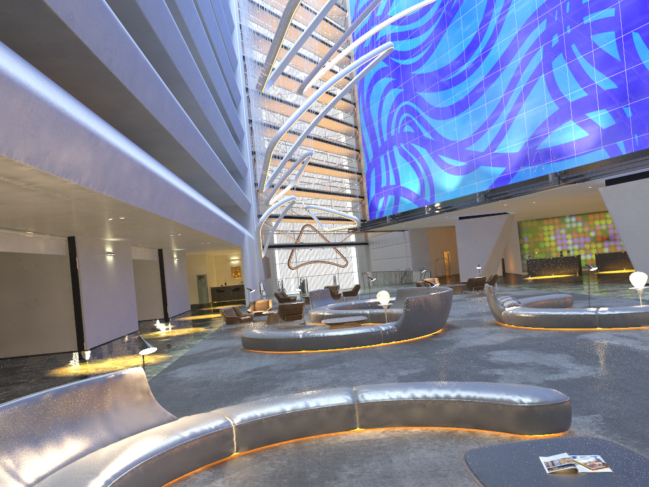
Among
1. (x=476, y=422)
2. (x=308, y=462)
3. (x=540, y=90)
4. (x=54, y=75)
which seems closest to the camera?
(x=308, y=462)

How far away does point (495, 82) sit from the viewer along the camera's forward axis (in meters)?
27.9

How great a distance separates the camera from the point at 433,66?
32989mm

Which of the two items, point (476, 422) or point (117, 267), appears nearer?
point (476, 422)

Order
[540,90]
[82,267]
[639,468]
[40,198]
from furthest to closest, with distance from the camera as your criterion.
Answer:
[540,90]
[82,267]
[40,198]
[639,468]

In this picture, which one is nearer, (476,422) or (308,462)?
(308,462)

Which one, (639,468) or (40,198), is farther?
(40,198)

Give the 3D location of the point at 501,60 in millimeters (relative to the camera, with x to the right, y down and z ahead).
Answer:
(8628, -9841, 27359)

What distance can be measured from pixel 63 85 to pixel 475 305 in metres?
14.0

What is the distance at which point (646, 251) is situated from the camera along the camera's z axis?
21153 millimetres

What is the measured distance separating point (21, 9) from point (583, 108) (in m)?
20.7

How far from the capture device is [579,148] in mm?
23294

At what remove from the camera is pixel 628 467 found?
3586 millimetres

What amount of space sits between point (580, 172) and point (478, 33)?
37.2 ft

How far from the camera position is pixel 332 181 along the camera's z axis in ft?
185

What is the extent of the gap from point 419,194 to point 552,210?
8.16 m

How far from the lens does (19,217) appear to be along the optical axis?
11701 millimetres

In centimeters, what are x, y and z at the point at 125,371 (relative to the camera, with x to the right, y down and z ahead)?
(-200, 109, 564)

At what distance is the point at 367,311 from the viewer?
654 inches

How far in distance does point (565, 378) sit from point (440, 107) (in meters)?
27.3

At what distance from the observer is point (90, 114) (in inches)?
377

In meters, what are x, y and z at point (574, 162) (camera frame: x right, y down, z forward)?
(10.50, -4.20, 23.60)

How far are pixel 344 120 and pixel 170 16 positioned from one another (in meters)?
45.2
